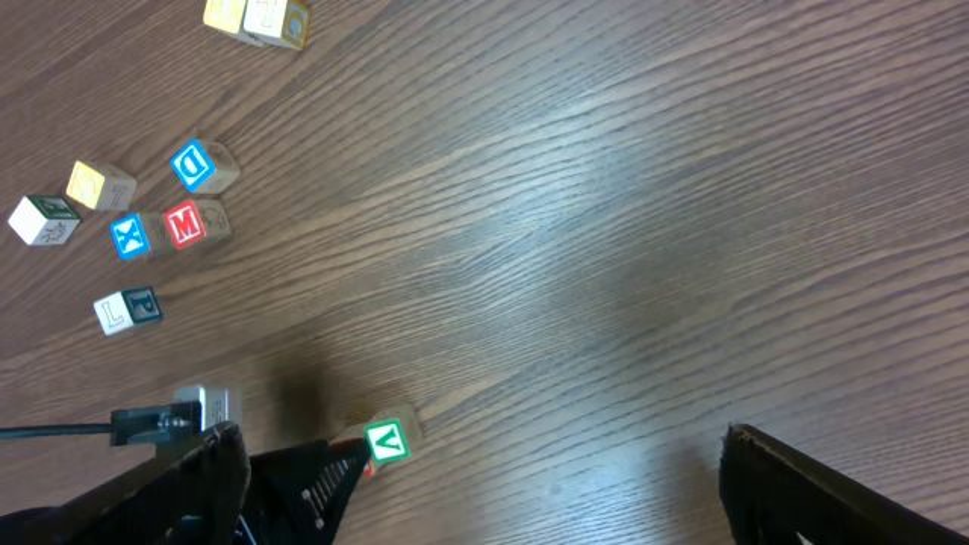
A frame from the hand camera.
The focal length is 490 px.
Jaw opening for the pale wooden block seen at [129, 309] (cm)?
~2.9cm

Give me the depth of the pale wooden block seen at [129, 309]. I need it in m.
~0.392m

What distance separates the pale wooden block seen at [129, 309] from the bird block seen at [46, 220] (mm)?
~104mm

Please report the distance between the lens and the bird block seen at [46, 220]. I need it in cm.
~39.9cm

